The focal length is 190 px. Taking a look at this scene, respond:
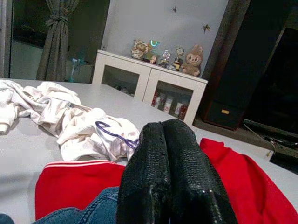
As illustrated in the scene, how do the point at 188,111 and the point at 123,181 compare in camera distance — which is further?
the point at 188,111

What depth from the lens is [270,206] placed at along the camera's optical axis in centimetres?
34.7

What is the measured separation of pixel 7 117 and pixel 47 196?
0.259 metres

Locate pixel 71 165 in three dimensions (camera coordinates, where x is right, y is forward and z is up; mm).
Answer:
(-125, 302, -91)

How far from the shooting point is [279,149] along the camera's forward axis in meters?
1.238

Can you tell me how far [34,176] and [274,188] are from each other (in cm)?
46.1

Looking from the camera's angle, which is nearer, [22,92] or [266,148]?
[22,92]

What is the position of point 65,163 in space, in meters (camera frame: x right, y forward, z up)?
(-0.135, 0.302, -0.087)

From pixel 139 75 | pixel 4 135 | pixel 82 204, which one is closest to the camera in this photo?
pixel 82 204

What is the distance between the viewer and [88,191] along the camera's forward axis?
0.875 feet

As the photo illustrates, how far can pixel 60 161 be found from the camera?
0.300 metres

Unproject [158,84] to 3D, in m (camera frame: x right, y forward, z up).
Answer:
(0.066, 1.249, 0.163)

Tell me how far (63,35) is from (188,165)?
1.715 m

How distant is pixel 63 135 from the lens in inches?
14.15

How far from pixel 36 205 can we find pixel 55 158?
0.366 feet

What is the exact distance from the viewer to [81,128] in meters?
0.357

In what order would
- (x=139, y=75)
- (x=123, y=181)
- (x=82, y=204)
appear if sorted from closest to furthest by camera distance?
(x=123, y=181) < (x=82, y=204) < (x=139, y=75)

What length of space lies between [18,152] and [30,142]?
40 millimetres

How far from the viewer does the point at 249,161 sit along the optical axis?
46.6cm

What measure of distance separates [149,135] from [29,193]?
255 millimetres

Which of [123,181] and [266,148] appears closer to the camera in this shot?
[123,181]

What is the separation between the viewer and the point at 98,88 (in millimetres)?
978

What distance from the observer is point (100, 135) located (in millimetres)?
346
